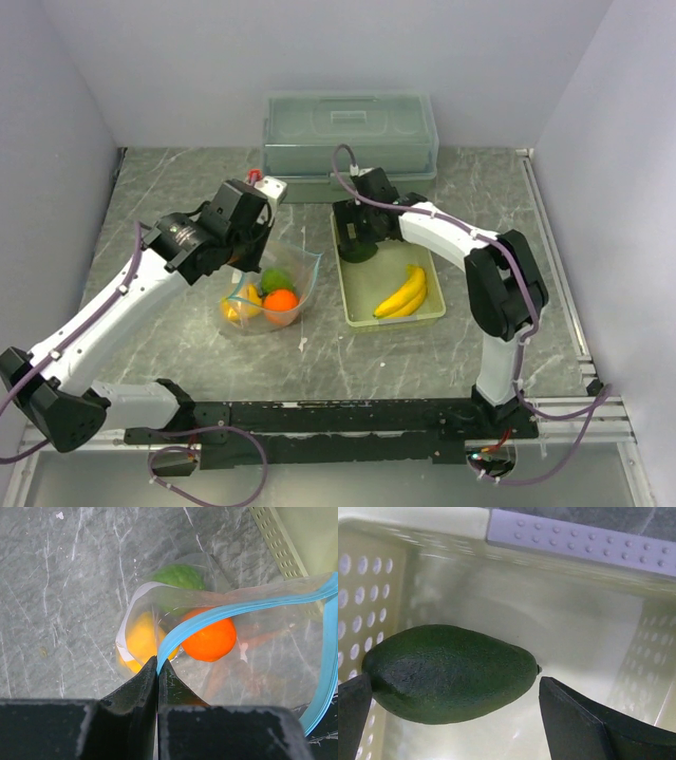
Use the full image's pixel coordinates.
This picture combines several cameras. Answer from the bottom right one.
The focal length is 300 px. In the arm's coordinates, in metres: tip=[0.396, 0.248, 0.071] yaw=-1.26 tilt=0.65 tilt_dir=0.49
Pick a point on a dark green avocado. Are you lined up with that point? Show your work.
Dark green avocado: pixel (448, 660)
Going straight down, the gripper lands at: (456, 680)
Gap right in the picture: about -0.004 m
Gap up in the picture: about 0.010 m
Picture right, in the arm's axes = (cos(yaw), sin(yaw)) = (cos(-1.26), sin(-1.26)) = (0.306, -0.952)
Picture up, in the arm's axes = (-sin(yaw), cos(yaw)) = (0.952, 0.306)
Move = gap right * picture right + gap up * picture up = -0.004 * (0.306, -0.952) + 0.010 * (0.952, 0.306) = (0.008, 0.007) m
New position = tip + move = (0.396, 0.248) + (0.008, 0.007) = (0.404, 0.255) m
Distance to move = sqrt(0.008^2 + 0.007^2) = 0.011 m
Lined up (within 0.02 m)? 0.011 < 0.02, so yes
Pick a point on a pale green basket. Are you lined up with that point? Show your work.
Pale green basket: pixel (397, 523)
Going straight down, the gripper lands at: (456, 680)
Gap right in the picture: about -0.016 m
Gap up in the picture: about 0.071 m
Picture right, in the arm's axes = (cos(yaw), sin(yaw)) = (cos(-1.26), sin(-1.26)) = (0.306, -0.952)
Picture up, in the arm's axes = (-sin(yaw), cos(yaw)) = (0.952, 0.306)
Move = gap right * picture right + gap up * picture up = -0.016 * (0.306, -0.952) + 0.071 * (0.952, 0.306) = (0.063, 0.037) m
New position = tip + move = (0.396, 0.248) + (0.063, 0.037) = (0.459, 0.285) m
Distance to move = sqrt(0.063^2 + 0.037^2) = 0.073 m
Lined up (within 0.02 m)? 0.073 >= 0.02, so no
